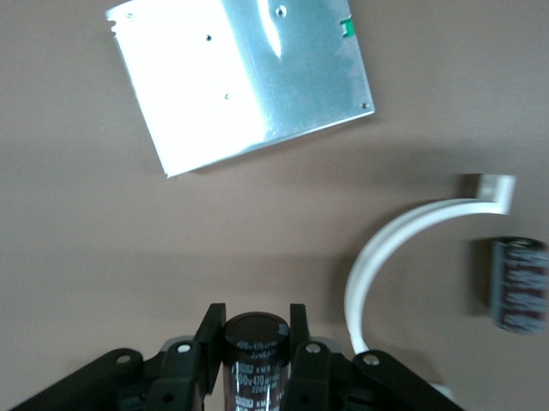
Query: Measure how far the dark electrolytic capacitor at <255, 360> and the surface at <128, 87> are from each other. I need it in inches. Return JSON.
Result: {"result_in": 7.9}
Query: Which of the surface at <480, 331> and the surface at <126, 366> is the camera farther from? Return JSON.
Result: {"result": "surface at <480, 331>"}
